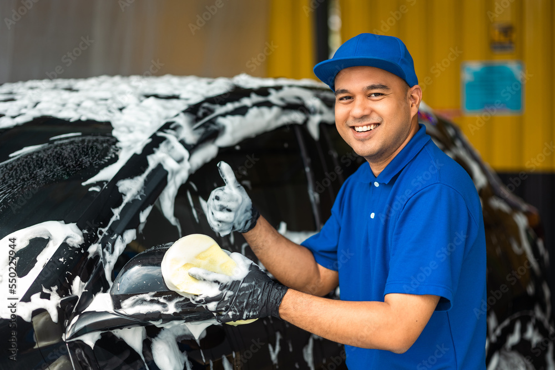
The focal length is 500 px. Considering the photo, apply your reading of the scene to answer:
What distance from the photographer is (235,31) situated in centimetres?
443

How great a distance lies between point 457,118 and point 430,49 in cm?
69

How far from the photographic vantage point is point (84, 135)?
1480 mm

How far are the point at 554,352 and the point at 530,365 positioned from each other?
0.29 meters

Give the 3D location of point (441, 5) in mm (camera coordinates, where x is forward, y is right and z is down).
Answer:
(4477, 1473, -1615)

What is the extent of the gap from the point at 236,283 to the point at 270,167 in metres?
0.65

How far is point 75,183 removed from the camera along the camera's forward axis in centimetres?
131

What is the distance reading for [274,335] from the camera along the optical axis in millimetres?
1440

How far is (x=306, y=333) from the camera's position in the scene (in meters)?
1.52

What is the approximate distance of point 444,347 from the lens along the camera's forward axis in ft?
4.07

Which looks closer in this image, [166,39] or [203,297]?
[203,297]

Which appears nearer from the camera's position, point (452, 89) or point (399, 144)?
point (399, 144)

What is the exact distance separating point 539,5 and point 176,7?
3.09 meters

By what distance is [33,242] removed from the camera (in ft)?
3.87

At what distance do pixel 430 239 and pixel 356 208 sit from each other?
367mm

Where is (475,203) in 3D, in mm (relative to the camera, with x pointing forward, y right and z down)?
(1231, 490, 47)

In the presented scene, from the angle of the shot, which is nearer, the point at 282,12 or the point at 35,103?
the point at 35,103

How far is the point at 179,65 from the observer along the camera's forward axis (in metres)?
3.93

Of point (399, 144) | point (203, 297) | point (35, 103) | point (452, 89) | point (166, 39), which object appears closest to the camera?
point (203, 297)

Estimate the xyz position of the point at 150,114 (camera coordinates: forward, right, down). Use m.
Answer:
(1.55, -0.39, -0.22)

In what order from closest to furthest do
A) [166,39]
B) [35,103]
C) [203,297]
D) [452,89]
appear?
[203,297] < [35,103] < [166,39] < [452,89]

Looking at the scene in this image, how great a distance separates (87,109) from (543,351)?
7.62 ft

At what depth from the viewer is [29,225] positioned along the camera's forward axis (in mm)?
1214
